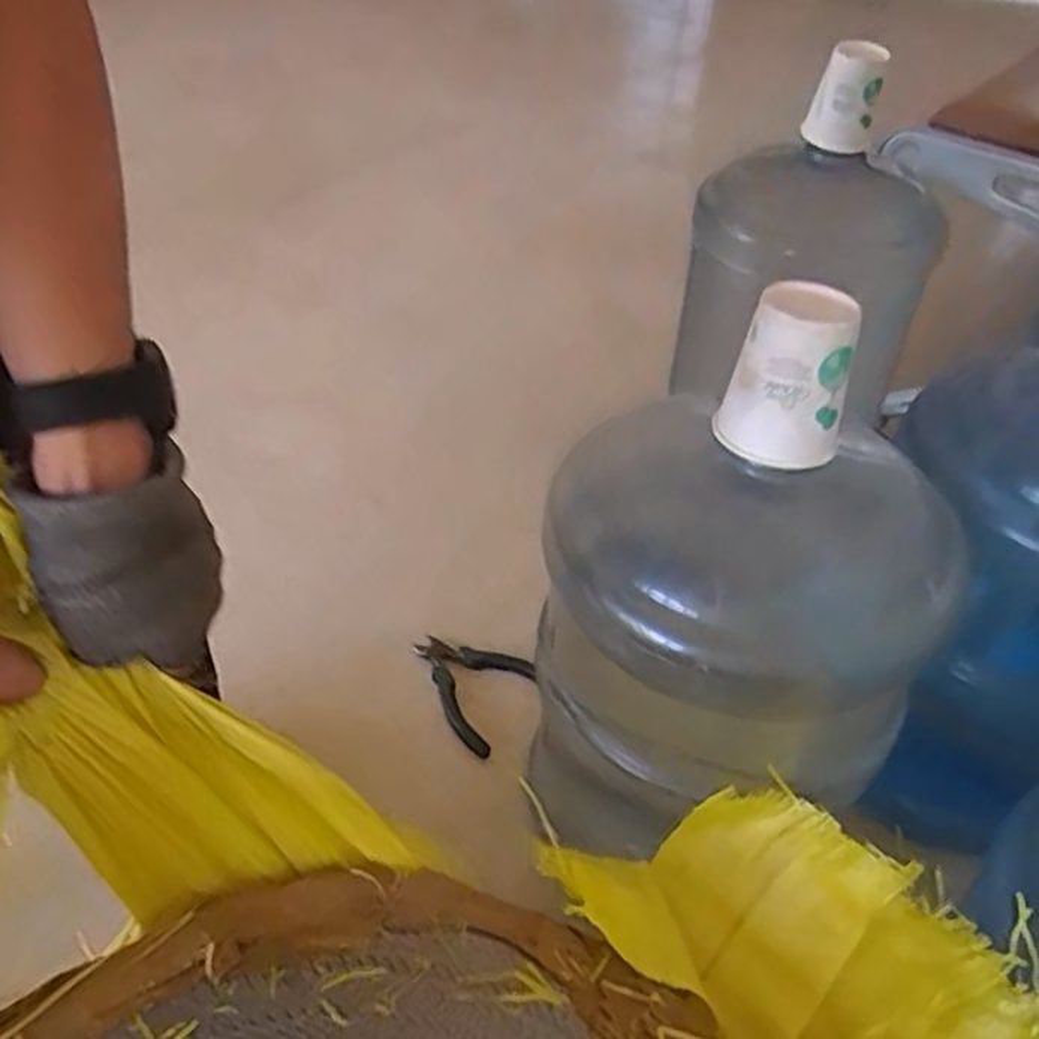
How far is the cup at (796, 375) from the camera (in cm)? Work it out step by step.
Endpoints: (804, 281), (768, 468)
True size: about 10.5 cm
Size in pixels = sqrt((804 - 768)^2 + (468 - 281)^2) = 190 px
Focal length: about 870 px
Depth = focal length * true size / size in pixels = 870 * 10.5 / 190 = 48.1 cm
